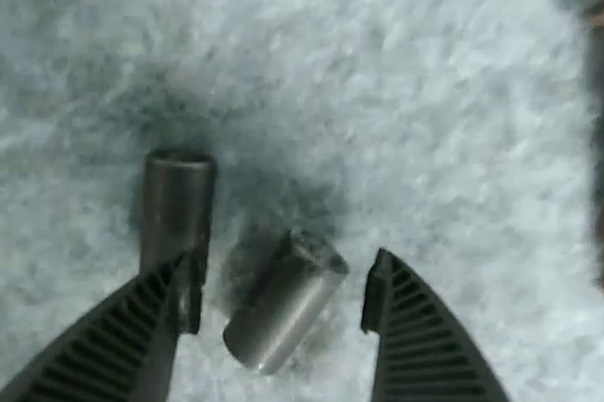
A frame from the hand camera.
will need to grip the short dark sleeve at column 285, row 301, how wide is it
About 0.7 inches, judging by the image.
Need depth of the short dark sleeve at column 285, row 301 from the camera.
Looks like 5.0 inches.
